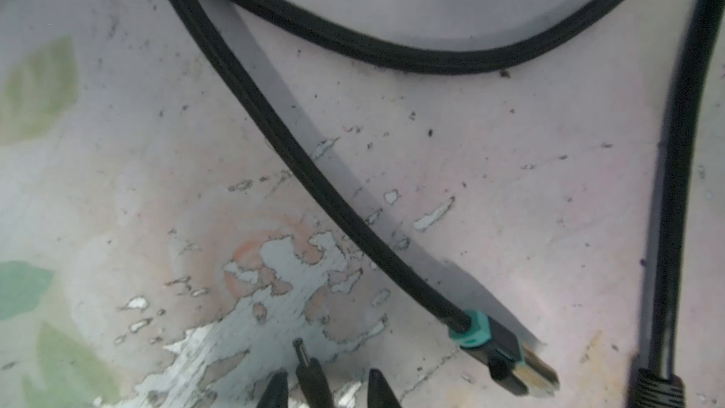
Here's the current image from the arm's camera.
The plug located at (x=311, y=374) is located 0.4 cm from the end effector's fingertips.
